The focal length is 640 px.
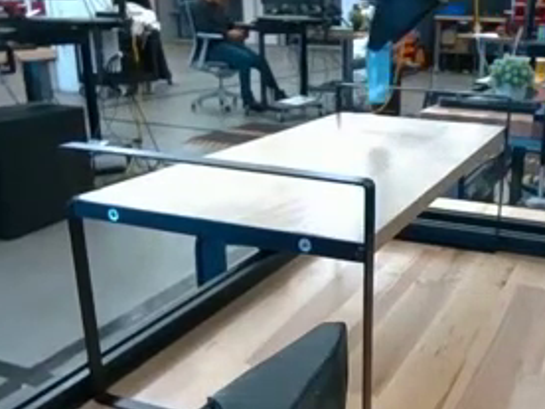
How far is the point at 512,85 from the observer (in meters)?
1.834

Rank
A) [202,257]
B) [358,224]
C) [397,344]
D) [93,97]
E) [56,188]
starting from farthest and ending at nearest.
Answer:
1. [93,97]
2. [56,188]
3. [202,257]
4. [397,344]
5. [358,224]

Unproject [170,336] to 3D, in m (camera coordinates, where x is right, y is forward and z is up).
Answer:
(-0.078, 0.537, -0.106)

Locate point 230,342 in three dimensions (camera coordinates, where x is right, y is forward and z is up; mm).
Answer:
(-32, 533, -112)

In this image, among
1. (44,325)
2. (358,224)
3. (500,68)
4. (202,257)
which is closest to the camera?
(358,224)

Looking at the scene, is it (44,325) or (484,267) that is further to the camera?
(44,325)

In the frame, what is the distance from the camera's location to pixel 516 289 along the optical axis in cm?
59.7

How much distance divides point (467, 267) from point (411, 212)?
0.292 m

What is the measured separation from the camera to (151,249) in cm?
310.2

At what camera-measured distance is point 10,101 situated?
160.22 inches

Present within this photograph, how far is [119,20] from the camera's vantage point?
13.714 ft

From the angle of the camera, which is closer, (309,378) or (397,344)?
(309,378)

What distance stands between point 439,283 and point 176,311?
0.818 ft

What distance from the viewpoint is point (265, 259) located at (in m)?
0.664

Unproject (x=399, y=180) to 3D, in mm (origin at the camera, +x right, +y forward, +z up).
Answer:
(90, 448, 17)

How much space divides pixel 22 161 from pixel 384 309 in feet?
9.752

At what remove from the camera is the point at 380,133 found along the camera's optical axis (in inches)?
24.54

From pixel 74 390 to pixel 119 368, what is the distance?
0.129 feet

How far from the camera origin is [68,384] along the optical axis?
1.505 feet

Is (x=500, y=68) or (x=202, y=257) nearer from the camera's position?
(x=202, y=257)

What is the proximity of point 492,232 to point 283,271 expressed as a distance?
0.246m

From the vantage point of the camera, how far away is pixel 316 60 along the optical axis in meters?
4.889

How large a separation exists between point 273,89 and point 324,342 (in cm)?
476.1
